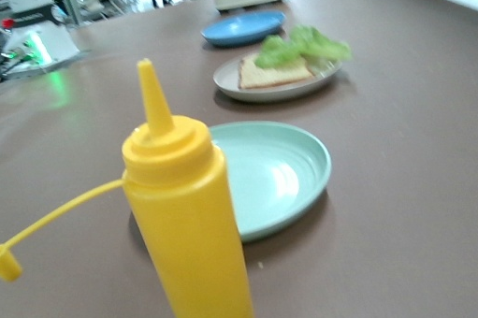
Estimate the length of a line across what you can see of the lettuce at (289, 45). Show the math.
Physical size ≈ 12.6 cm
Edges: (261, 49), (337, 41)
Apparent size = √((337 − 261)² + (49 − 41)²) = 76 px
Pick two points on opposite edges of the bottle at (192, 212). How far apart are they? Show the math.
Physical size ≈ 4.2 cm
Edges: (138, 223), (232, 205)
Apparent size = √((232 − 138)² + (223 − 205)²) = 96 px
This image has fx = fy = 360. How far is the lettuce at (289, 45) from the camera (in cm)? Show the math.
Distance from the camera = focal length × physical size ÷ apparent size = 360 × 12.6 ÷ 76 = 59.7 cm
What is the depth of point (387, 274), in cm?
25.4
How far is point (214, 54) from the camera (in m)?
0.789
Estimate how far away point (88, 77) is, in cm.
84.3
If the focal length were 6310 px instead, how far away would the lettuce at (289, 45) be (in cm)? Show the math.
Distance from the camera = focal length × physical size ÷ apparent size = 6310 × 12.6 ÷ 76 = 1046.1 cm
